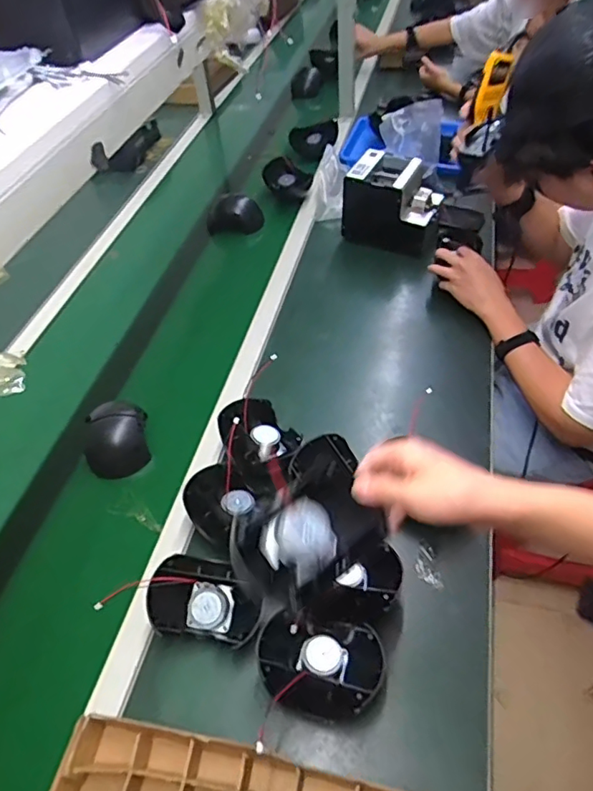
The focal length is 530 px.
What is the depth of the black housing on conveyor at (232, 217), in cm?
124.1
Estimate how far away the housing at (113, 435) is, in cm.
83.2
